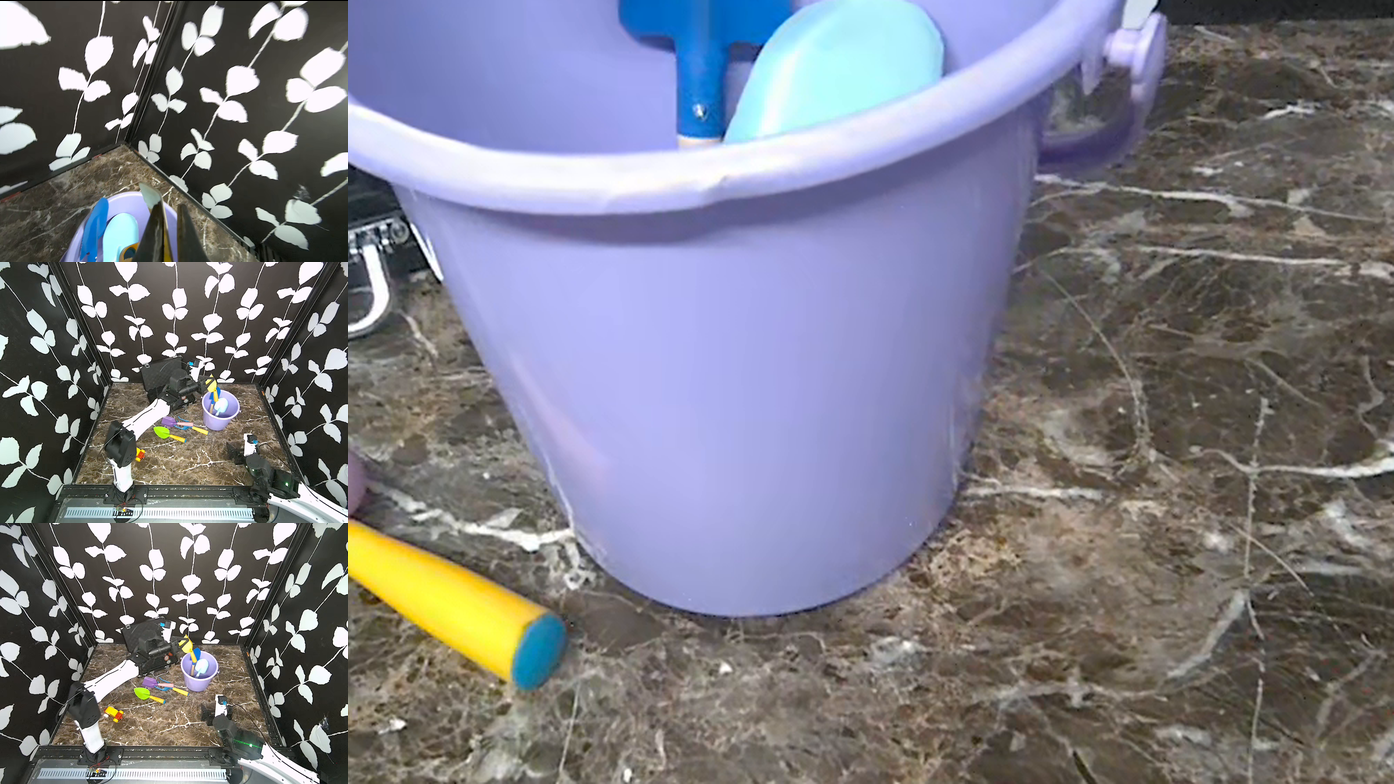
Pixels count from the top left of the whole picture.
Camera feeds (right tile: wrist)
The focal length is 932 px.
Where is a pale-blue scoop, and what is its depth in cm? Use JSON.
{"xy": [837, 60], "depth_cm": 30.7}
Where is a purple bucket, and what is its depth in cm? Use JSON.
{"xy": [743, 357], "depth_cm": 21.4}
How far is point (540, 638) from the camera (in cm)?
30.2
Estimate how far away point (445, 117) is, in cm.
28.5
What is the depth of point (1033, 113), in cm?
20.7
